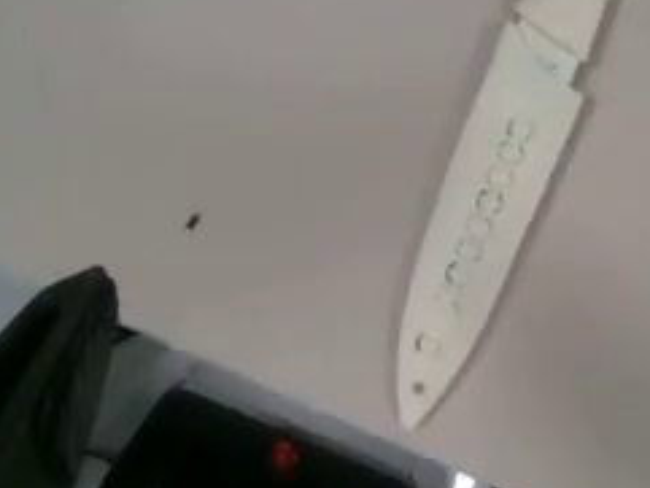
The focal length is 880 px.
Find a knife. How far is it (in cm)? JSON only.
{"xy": [524, 111], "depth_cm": 23.7}
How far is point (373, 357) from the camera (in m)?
0.250
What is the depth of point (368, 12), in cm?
24.7
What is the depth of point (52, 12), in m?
0.262
